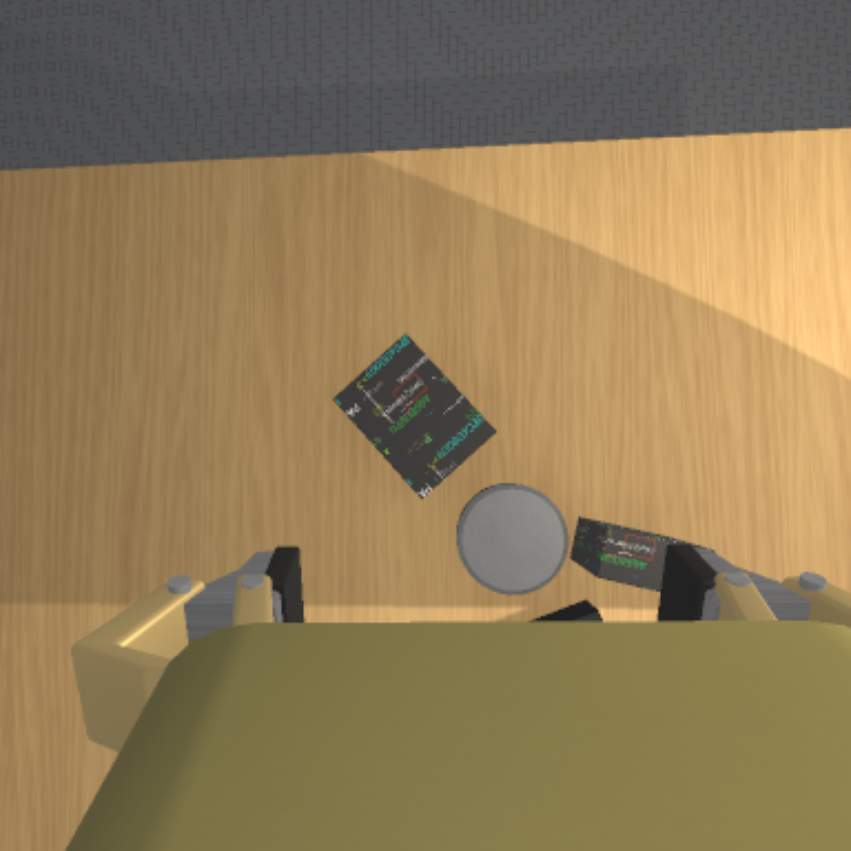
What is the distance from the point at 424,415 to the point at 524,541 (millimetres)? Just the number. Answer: 123
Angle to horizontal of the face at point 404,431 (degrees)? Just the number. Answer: 0
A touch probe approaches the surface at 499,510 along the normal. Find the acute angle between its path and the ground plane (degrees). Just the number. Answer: 90
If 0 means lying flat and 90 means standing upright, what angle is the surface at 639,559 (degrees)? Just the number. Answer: 0
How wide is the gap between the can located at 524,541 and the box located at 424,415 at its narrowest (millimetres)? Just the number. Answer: 26
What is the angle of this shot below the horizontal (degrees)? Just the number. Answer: 85
